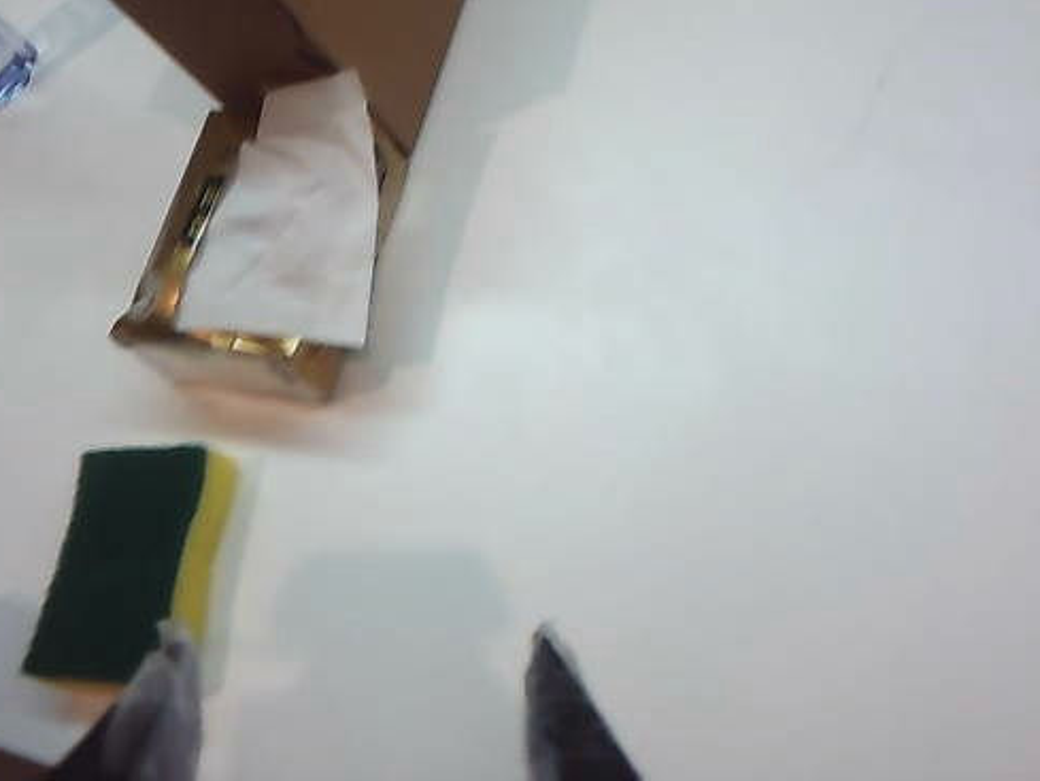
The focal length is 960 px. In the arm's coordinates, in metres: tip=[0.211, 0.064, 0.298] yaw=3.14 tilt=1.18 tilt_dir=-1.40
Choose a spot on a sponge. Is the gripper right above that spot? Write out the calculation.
Sponge: pixel (132, 558)
Where the gripper would land: below the image
Gap right in the image ~ -0.248 m
Gap up in the image ~ 0.105 m
Image right, in the arm's axes = (cos(yaw), sin(yaw)) = (cos(3.14), sin(3.14)) = (-1.000, 0.002)
Image up, in the arm's axes = (-sin(yaw), cos(yaw)) = (-0.002, -1.000)
Move = gap right * image right + gap up * image up = -0.248 * (-1.000, 0.002) + 0.105 * (-0.002, -1.000) = (0.248, -0.105) m
Target = tip + move = (0.211, 0.064) + (0.248, -0.105) = (0.459, -0.041) m
Length of the move = sqrt(0.248**2 + (-0.105)**2) = 0.269 m
Lined up (within 0.02 m)? 0.269 >= 0.02, so no
